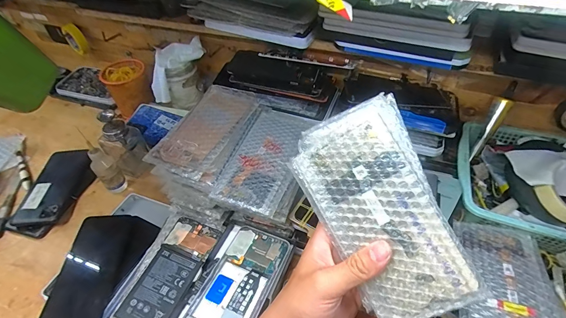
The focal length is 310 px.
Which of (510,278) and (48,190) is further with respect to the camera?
(48,190)

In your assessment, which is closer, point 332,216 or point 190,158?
point 332,216

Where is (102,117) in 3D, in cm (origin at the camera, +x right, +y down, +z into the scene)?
(-28.1, -6.5, 47.7)

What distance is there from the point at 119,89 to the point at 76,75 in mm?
209

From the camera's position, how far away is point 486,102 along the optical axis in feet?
1.57

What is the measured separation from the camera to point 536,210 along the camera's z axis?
412 mm

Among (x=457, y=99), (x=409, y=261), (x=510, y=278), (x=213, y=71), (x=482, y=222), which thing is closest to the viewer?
(x=409, y=261)

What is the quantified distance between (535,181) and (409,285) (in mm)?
288

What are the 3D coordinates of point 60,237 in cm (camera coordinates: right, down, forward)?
(-33.7, 11.8, 46.5)

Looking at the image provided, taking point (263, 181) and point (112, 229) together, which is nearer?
point (263, 181)

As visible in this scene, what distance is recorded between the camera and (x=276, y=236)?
0.42m

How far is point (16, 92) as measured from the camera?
0.27 meters

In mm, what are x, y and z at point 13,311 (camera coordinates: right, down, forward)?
(-344, 195, 393)

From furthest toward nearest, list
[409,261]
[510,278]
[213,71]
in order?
[213,71]
[510,278]
[409,261]

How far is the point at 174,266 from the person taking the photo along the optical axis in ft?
1.31

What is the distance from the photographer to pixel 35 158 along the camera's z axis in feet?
1.91

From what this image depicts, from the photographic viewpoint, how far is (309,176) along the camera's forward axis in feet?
0.92

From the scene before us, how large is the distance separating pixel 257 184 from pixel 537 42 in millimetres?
354

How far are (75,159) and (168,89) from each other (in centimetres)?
20.8

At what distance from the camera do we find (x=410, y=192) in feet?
0.81

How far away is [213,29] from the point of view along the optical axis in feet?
1.57

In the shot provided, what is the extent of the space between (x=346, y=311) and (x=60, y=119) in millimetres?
712

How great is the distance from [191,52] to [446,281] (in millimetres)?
515
